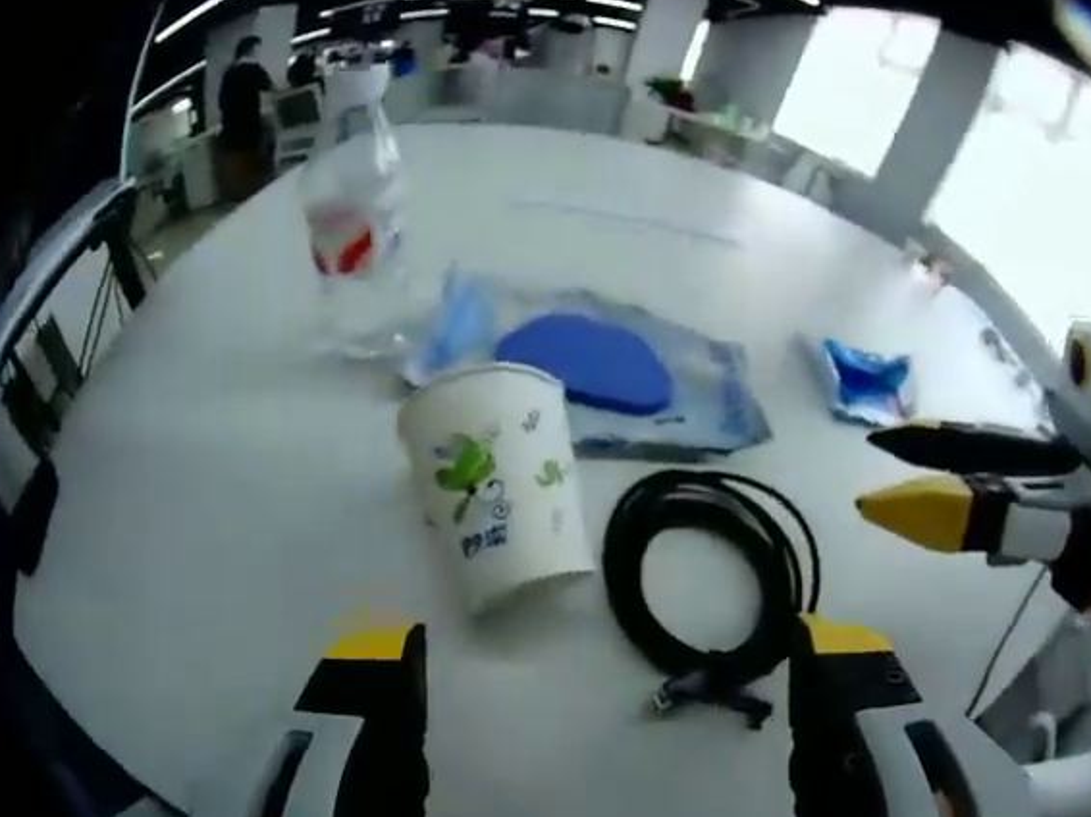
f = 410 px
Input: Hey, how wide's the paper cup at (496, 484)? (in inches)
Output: Approximately 2.4 in.
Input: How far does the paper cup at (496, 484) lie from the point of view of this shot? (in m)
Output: Estimated at 0.133 m.
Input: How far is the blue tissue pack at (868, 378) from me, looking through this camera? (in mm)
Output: Its depth is about 311 mm.
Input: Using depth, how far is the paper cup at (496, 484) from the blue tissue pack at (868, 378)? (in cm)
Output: I get 34.4 cm.
